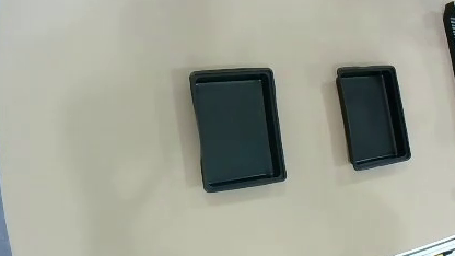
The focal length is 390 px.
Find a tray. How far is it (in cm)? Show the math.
Pixel: (234, 101)
Endpoints: (199, 132), (277, 122)
Size in pixels = √((277 − 199)² + (132 − 122)²) = 79 px
Actual size ≈ 12.9 cm
Depth = focal length × actual size ÷ size in pixels = 390 × 12.9 ÷ 79 = 63.7 cm
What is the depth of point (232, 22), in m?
0.640
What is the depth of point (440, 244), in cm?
99.6
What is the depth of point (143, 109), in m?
0.585
